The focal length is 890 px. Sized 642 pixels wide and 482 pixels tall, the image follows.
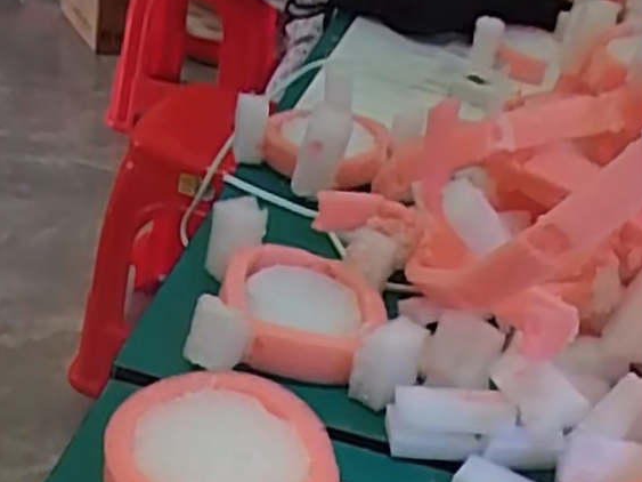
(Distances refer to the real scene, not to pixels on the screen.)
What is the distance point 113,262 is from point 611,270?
106.8 centimetres

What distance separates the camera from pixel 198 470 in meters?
0.38

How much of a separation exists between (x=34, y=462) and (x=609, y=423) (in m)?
1.12

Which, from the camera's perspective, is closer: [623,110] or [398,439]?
[398,439]

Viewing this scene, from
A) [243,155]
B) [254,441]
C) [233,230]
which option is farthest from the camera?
[243,155]

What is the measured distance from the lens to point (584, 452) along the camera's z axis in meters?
0.46

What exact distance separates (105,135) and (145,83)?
0.24 meters

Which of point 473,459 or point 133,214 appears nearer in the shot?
point 473,459

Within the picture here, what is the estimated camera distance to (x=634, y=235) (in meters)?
0.55

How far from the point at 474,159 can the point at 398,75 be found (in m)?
0.37

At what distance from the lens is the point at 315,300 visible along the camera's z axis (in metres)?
0.55

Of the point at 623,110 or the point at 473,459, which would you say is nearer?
the point at 473,459

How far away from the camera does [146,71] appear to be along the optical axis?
2.33 meters

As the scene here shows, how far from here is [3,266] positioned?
5.868ft

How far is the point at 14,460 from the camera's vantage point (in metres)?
1.39

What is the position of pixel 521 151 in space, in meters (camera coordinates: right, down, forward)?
(0.128, -0.056, 0.574)

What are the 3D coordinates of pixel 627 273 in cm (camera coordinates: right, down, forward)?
(19.9, 2.2, 58.1)

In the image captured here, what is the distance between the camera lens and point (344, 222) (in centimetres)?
58.4

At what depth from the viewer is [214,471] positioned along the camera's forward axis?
38.4 cm

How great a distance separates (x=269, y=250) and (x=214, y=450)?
0.19 metres

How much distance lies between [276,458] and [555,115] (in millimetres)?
301

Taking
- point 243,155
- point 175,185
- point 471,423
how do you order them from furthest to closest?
point 175,185, point 243,155, point 471,423

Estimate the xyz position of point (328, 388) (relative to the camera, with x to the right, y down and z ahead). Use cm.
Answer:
(0.4, 8.5, 50.4)
